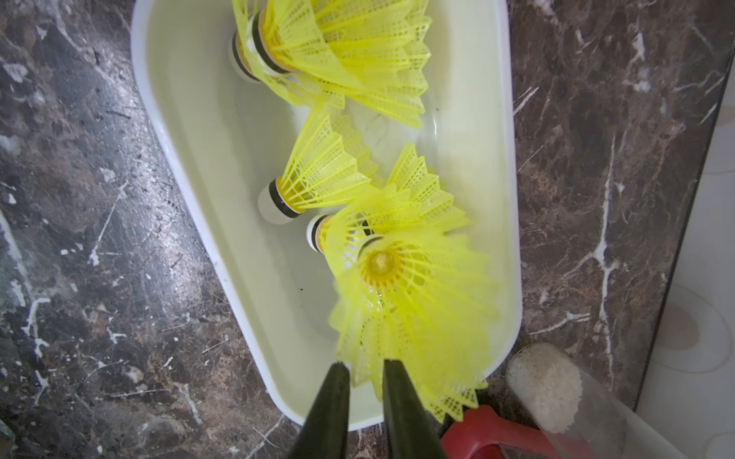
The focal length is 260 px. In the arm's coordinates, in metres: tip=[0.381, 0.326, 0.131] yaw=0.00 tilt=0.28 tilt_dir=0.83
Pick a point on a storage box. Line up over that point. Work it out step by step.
Storage box: at (187, 131)
Going straight down, the gripper lands at: (339, 256)
Error right in the picture ≈ -0.075 m
Error up in the picture ≈ 0.083 m
Picture right, in the arm's axes = (cos(yaw), sin(yaw)) = (cos(0.00), sin(0.00)) = (1.000, 0.000)
Picture up, in the arm's axes = (-sin(yaw), cos(yaw)) = (0.000, 1.000)
Move = error right × picture right + error up × picture up = -0.075 × (1.000, 0.000) + 0.083 × (0.000, 1.000) = (-0.075, 0.083) m
New position = tip + move = (0.381, 0.326) + (-0.075, 0.083) = (0.306, 0.409) m
Distance to move = √((-0.075)² + 0.083²) = 0.112 m
Lined up before moving (within 0.02 m)? 0.112 ≥ 0.02, so no
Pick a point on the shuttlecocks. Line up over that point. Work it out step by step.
Shuttlecocks: at (318, 175)
Going straight down, the gripper lands at: (339, 256)
Error right in the picture ≈ -0.015 m
Error up in the picture ≈ 0.064 m
Picture right, in the arm's axes = (cos(yaw), sin(yaw)) = (cos(0.00), sin(0.00)) = (1.000, 0.000)
Picture up, in the arm's axes = (-sin(yaw), cos(yaw)) = (0.000, 1.000)
Move = error right × picture right + error up × picture up = -0.015 × (1.000, 0.000) + 0.064 × (0.000, 1.000) = (-0.015, 0.064) m
New position = tip + move = (0.381, 0.326) + (-0.015, 0.064) = (0.366, 0.390) m
Distance to move = √((-0.015)² + 0.064²) = 0.066 m
Lined up before moving (within 0.02 m)? 0.066 ≥ 0.02, so no
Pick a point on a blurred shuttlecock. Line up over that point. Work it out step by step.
Blurred shuttlecock: at (401, 278)
Going straight down, the gripper lands at: (339, 256)
Error right in the picture ≈ 0.029 m
Error up in the picture ≈ 0.010 m (measured in the arm's xy plane; from this camera angle, the point appears below the landing spot)
Picture right, in the arm's axes = (cos(yaw), sin(yaw)) = (cos(0.00), sin(0.00)) = (1.000, 0.000)
Picture up, in the arm's axes = (-sin(yaw), cos(yaw)) = (0.000, 1.000)
Move = error right × picture right + error up × picture up = 0.029 × (1.000, 0.000) + 0.010 × (0.000, 1.000) = (0.029, 0.010) m
New position = tip + move = (0.381, 0.326) + (0.029, 0.010) = (0.410, 0.336) m
Distance to move = √(0.029² + 0.010²) = 0.031 m
Lined up before moving (within 0.02 m)? 0.031 ≥ 0.02, so no
